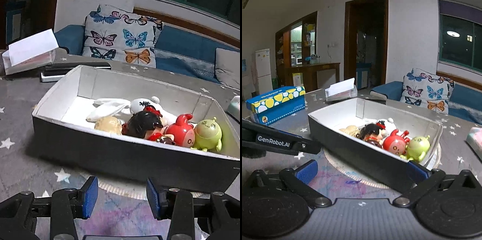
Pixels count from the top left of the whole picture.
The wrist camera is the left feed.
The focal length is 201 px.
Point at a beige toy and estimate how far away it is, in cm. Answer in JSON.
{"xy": [108, 124], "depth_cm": 26.5}
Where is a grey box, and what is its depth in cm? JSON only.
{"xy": [137, 159], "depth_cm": 22.1}
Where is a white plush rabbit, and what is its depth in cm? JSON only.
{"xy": [110, 108], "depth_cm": 32.6}
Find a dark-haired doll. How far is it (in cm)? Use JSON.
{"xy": [144, 124], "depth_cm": 26.5}
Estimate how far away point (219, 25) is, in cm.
206.6
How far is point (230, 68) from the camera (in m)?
1.695
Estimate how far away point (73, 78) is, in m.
0.332
